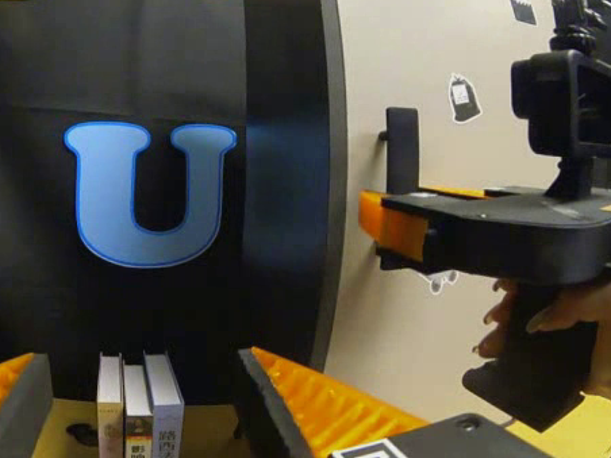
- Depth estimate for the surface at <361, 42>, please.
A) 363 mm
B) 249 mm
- A
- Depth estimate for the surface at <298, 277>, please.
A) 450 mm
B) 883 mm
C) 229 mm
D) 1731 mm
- A
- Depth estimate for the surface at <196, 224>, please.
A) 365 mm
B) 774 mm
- B
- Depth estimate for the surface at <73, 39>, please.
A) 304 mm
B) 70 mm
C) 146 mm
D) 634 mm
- D
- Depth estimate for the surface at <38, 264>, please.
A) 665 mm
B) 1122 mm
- A
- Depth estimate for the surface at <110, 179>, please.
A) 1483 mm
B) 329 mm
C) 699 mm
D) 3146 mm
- C
